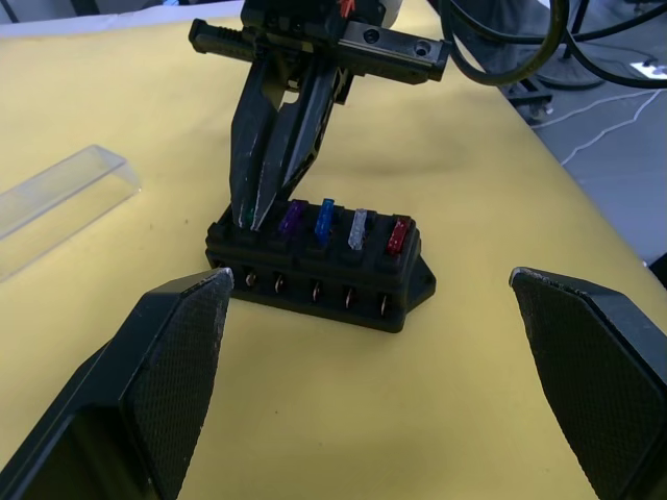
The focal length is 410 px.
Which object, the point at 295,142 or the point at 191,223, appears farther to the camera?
the point at 191,223

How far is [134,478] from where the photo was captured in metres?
0.062

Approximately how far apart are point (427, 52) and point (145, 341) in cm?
14.4

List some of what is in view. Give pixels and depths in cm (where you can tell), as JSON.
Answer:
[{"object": "fuse box", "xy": [314, 266], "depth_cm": 16.7}, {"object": "clear cover", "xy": [57, 198]}]

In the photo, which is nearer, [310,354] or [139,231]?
[310,354]

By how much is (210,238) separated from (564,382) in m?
0.142

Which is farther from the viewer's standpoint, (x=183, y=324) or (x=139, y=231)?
(x=139, y=231)

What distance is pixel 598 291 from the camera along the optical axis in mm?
76

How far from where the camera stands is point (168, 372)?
67mm

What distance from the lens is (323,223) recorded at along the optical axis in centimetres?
17.3

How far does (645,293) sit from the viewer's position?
0.180 m

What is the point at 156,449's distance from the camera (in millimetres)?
63

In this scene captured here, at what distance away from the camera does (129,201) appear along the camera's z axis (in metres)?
0.260

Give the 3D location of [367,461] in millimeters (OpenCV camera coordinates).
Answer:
(12, 75, 142)

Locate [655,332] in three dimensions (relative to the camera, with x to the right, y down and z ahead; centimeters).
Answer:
(5.2, 1.4, 6.6)

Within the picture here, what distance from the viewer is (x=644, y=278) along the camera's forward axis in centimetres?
18.5

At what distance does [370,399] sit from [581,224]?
0.145m

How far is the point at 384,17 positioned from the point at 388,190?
92 millimetres
